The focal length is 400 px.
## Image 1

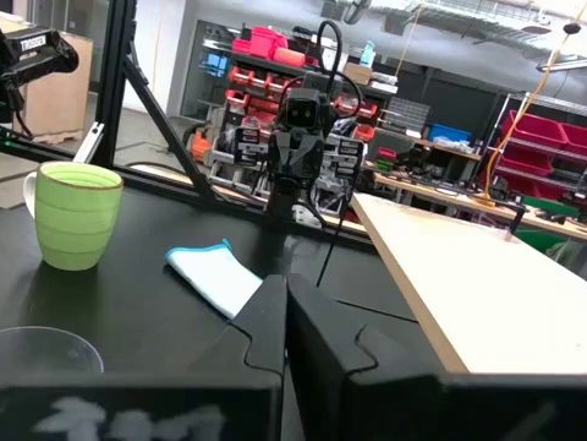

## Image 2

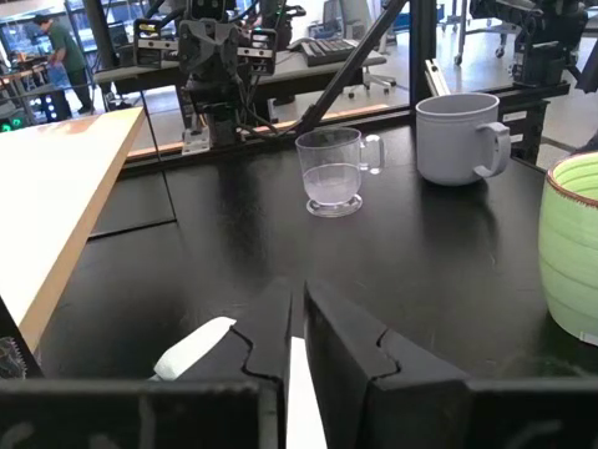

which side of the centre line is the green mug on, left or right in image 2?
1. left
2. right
2
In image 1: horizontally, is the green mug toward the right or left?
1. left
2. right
1
